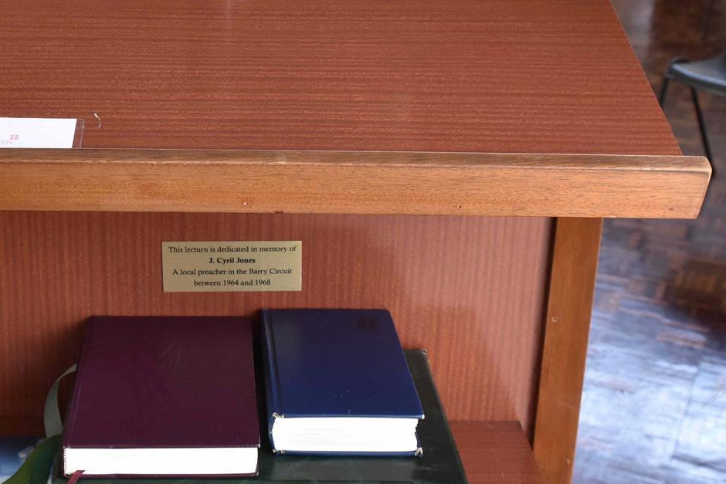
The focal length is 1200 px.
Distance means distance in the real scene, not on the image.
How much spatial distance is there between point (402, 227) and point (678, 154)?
371mm

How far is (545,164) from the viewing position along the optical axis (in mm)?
1031

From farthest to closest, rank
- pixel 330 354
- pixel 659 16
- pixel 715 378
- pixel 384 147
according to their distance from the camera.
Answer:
pixel 659 16 → pixel 715 378 → pixel 330 354 → pixel 384 147

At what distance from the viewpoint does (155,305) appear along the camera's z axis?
135cm

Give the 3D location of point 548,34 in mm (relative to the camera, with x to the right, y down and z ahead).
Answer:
(181, -204, 1186)

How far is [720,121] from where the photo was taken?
5446 millimetres

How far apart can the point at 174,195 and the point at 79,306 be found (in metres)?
0.39

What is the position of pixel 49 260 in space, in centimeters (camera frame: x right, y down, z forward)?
(-35, 2, 132)

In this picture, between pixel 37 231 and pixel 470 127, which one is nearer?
pixel 470 127

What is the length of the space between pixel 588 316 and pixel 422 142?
45 cm

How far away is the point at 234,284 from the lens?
1356mm

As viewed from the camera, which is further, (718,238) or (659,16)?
(659,16)

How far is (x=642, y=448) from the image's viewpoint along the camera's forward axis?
116 inches

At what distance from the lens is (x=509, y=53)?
1154 millimetres

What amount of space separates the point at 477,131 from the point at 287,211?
18 centimetres

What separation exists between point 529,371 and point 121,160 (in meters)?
0.63

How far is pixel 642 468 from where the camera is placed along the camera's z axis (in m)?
2.87

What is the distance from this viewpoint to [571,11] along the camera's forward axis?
1.22 meters

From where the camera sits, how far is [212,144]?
1017 mm

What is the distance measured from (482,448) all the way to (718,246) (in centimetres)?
292

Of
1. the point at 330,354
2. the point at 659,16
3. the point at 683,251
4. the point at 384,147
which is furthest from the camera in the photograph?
the point at 659,16

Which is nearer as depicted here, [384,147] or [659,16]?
[384,147]

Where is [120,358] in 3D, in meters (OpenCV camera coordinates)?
(-0.25, 0.12, 1.24)
